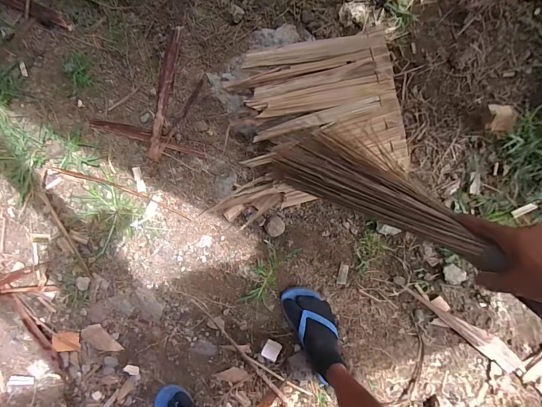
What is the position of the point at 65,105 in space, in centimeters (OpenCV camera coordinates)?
(-52.7, -25.1, 78.3)

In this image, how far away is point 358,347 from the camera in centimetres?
88.6

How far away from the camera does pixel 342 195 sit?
0.549 metres

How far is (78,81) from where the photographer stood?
0.766 meters

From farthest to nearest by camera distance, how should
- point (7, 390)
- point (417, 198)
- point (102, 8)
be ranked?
point (7, 390) > point (102, 8) > point (417, 198)

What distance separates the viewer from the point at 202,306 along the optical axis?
85.7 centimetres

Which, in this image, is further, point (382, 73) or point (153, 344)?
point (153, 344)

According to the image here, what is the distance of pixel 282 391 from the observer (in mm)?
886

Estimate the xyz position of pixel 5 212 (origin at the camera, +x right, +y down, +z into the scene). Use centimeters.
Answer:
(-72.8, 2.6, 82.3)

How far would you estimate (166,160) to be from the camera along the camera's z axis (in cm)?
79.7

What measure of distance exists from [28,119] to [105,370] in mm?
716

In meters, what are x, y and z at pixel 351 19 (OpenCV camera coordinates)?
(0.185, -0.429, 0.775)

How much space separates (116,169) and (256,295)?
1.611 ft

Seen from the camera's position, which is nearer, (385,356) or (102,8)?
(102,8)

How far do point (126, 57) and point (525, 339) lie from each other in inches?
49.10

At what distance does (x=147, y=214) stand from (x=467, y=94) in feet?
2.788

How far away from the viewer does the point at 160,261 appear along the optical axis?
83.7 centimetres

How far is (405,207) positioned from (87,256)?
0.784m

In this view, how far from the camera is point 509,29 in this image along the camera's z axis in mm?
810

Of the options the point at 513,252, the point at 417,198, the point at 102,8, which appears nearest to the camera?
the point at 513,252

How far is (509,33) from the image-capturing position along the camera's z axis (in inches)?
31.97

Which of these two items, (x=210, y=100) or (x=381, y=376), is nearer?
(x=210, y=100)

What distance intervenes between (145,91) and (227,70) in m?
0.213
